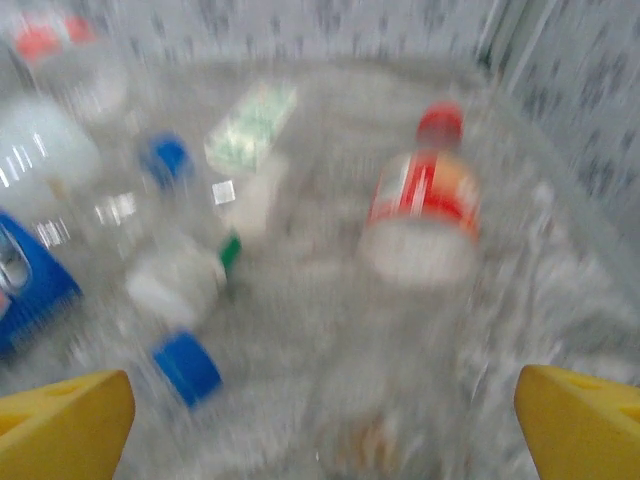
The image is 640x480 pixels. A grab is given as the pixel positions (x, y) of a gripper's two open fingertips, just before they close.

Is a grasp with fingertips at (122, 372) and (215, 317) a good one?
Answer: No

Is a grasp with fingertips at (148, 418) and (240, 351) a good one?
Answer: Yes

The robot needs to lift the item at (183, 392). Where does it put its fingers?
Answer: [[157, 415], [233, 353]]

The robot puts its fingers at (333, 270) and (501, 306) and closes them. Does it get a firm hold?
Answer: No

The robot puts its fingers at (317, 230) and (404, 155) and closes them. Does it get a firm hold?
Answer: No

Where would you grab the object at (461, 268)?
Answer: [[349, 208], [486, 235]]

